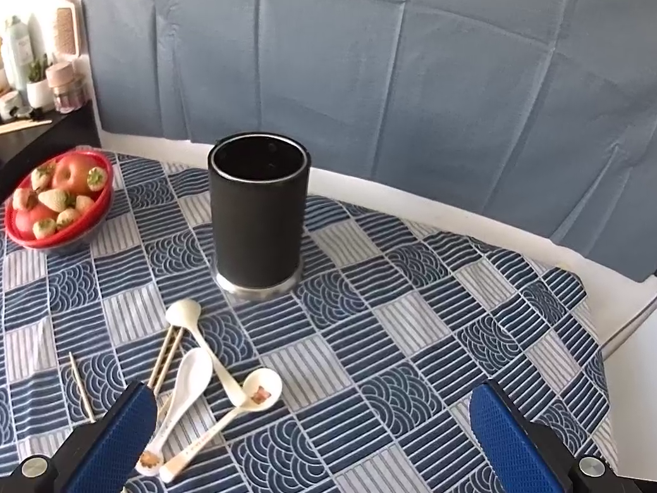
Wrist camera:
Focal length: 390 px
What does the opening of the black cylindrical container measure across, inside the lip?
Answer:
0.10 m.
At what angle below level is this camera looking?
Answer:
43°.
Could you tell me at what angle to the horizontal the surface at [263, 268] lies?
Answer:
89°.
